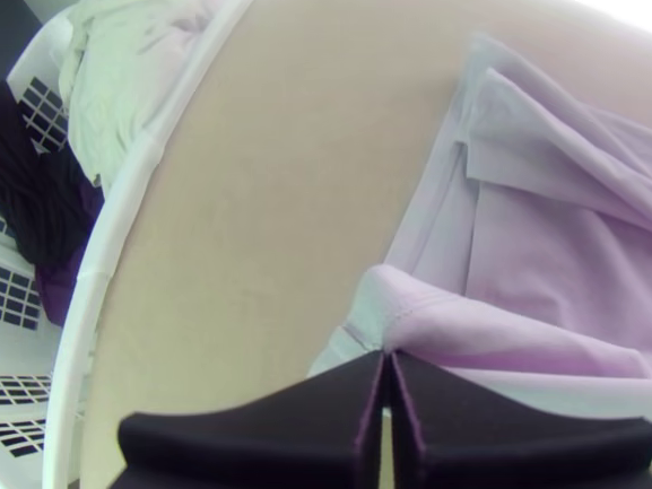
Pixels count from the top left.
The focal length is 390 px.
<question>Give me the range from the camera to the spot at (x=289, y=238). Give it in inches. Digits only.</question>
<answer>9.4</answer>
<question>How far away from the viewer does the spot at (x=301, y=340) sit? Give it in inches. Digits only.</question>
<answer>8.6</answer>
<question>What's the camera-distance offset of the spot at (x=450, y=68) beyond the spot at (x=592, y=254)? Give it in inches. Digits only.</question>
<answer>2.6</answer>
<question>The spot at (x=450, y=68) to the spot at (x=289, y=238), how far? Give it in inches. Digits only.</question>
<answer>7.0</answer>
<question>Checking: how far is the spot at (x=301, y=340) from the spot at (x=457, y=77)? Give it in inches. Digits only.</question>
<answer>8.6</answer>
<question>Estimate depth: the spot at (x=248, y=172). Give it in inches. Digits only.</question>
<answer>10.2</answer>
<question>Find the distance between the spot at (x=592, y=254) and the spot at (x=248, y=172). Give it in inches. Digits only.</question>
<answer>9.1</answer>
